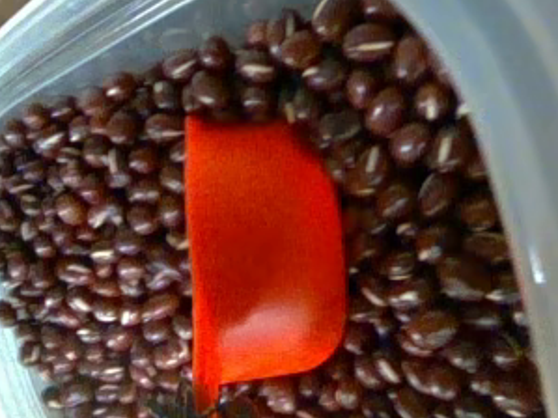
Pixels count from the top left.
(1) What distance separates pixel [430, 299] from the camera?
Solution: Approximately 4.0 inches
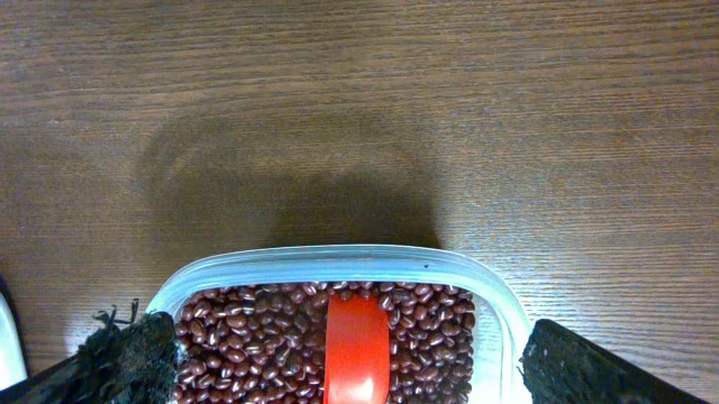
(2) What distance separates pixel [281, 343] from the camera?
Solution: Approximately 6.6 inches
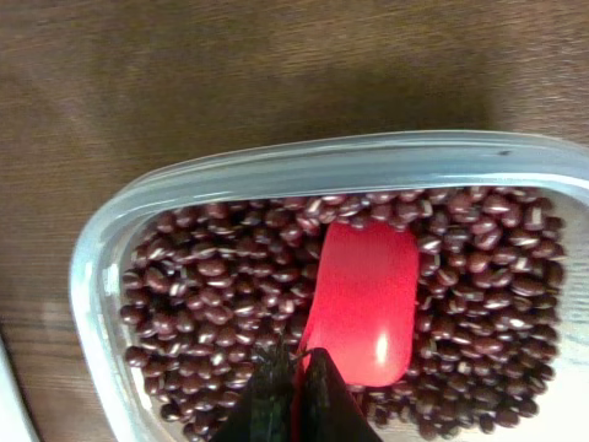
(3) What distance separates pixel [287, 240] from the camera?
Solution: Approximately 4.9 inches
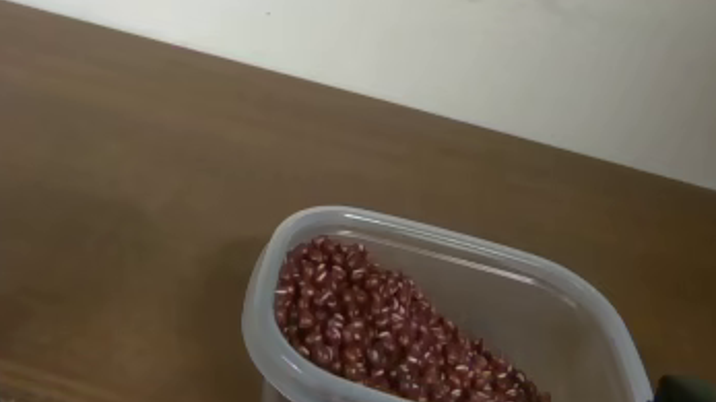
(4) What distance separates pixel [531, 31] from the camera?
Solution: Approximately 23.3 inches
